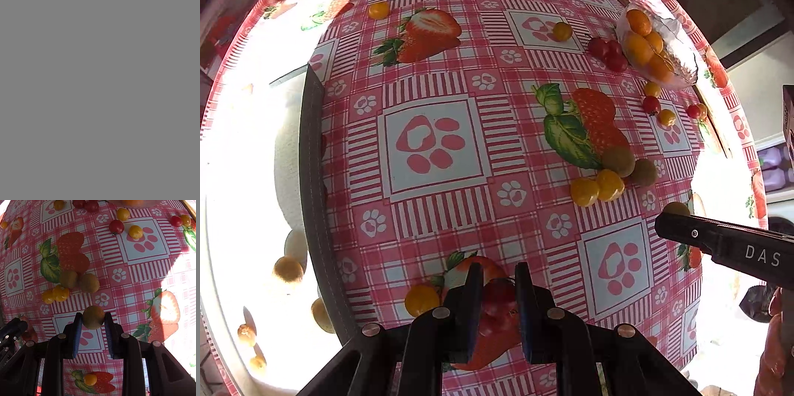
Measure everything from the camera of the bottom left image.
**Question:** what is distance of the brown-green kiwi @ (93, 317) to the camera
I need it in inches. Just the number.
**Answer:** 4.2

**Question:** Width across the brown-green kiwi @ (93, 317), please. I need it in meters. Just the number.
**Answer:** 0.022

